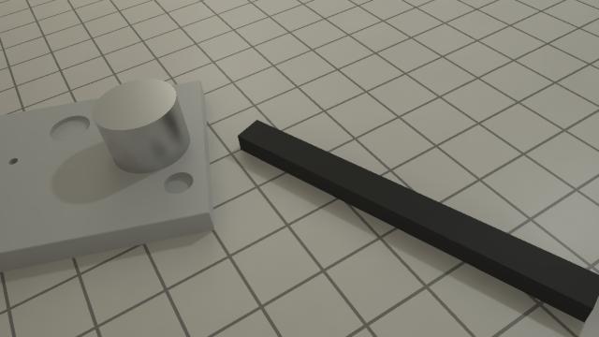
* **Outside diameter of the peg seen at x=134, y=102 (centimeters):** 5.5cm
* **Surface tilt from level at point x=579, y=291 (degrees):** 0 deg
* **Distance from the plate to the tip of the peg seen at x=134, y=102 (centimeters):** 3.8cm
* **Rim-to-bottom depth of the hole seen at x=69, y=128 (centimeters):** 0.4cm
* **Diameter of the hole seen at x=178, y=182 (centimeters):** 1.9cm
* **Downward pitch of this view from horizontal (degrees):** 45 deg
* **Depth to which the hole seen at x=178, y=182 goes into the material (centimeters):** 0.5cm
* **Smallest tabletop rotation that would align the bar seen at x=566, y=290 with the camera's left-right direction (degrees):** 38 deg
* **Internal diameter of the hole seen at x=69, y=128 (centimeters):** 3.0cm
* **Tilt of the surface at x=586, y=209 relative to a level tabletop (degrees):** 0 deg
